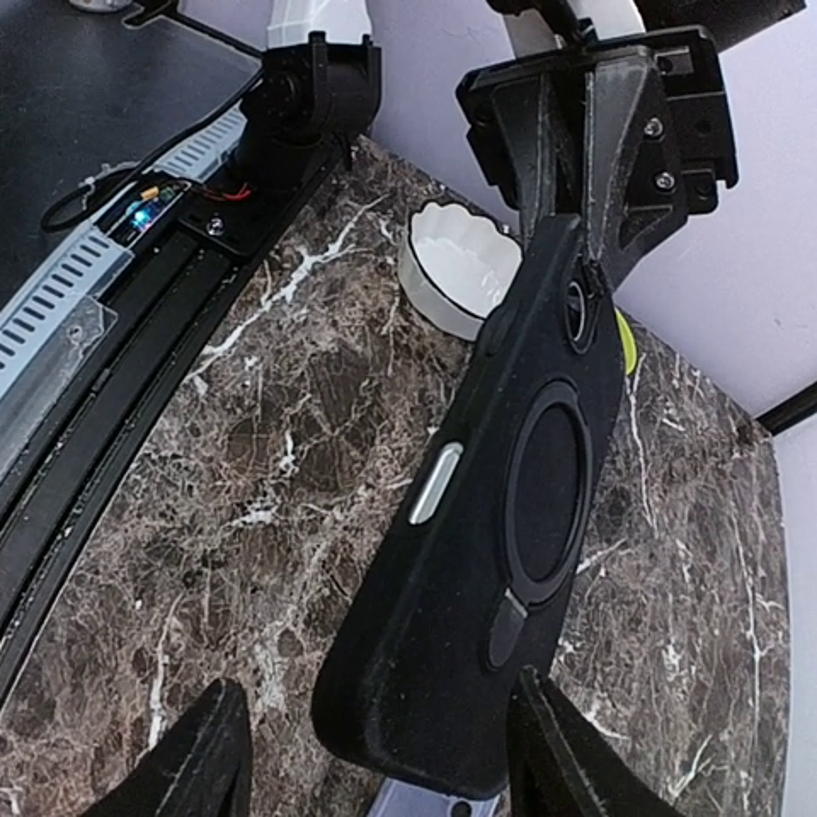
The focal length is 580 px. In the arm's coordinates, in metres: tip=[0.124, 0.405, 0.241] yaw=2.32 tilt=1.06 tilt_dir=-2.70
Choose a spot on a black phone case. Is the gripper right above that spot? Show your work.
Black phone case: pixel (460, 603)
Where the gripper would land: (381, 705)
Error right in the image ≈ 0.015 m
Error up in the image ≈ 0.019 m
Image right, in the arm's axes = (cos(yaw), sin(yaw)) = (cos(2.32), sin(2.32)) = (-0.681, 0.732)
Image up, in the arm's axes = (-sin(yaw), cos(yaw)) = (-0.732, -0.681)
Move = error right × image right + error up × image up = 0.015 × (-0.681, 0.732) + 0.019 × (-0.732, -0.681) = (-0.024, -0.002) m
Goal = tip + move = (0.124, 0.405) + (-0.024, -0.002) = (0.100, 0.403) m
Length of the move = √((-0.024)² + (-0.002)²) = 0.024 m
Lined up (within 0.02 m)? 0.024 ≥ 0.02, so no
